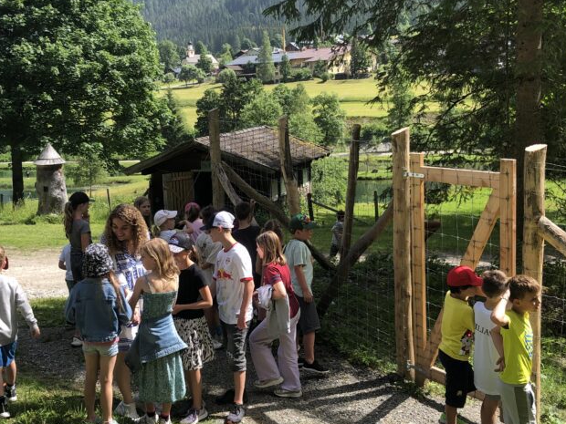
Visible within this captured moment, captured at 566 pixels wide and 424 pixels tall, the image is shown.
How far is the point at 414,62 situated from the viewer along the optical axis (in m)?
11.3

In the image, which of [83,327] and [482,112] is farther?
[482,112]

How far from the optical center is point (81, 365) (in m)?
7.49

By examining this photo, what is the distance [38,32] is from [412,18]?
17.8 metres

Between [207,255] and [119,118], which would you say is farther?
[119,118]

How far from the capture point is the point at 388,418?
244 inches

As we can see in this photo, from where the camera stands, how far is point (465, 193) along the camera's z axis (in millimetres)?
11481

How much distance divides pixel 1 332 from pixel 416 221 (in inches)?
162

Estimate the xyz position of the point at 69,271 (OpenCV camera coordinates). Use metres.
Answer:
(-2.64, 0.74, 7.98)

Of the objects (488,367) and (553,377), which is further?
(553,377)

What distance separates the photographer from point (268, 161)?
56.0 ft

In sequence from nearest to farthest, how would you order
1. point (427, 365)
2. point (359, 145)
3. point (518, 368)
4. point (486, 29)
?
point (518, 368)
point (427, 365)
point (359, 145)
point (486, 29)

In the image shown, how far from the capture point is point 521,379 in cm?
478

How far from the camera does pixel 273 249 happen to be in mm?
6298

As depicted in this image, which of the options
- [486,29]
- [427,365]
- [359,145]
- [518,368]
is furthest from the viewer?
[486,29]

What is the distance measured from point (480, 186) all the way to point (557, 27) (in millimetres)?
4181

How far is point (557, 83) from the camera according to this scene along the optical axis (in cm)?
1002

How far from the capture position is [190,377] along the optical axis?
5888 mm

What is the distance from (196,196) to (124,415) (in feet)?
50.9

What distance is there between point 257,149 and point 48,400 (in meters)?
12.6

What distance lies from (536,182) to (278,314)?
2687mm

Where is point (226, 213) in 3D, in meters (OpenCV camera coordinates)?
(-0.51, 0.02, 5.93)

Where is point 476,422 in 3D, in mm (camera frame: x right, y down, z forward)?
(1817, 1988, 6115)
